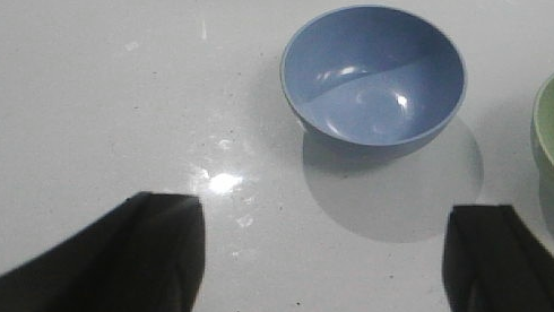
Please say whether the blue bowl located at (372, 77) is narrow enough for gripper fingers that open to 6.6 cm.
no
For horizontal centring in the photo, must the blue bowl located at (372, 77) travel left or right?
left
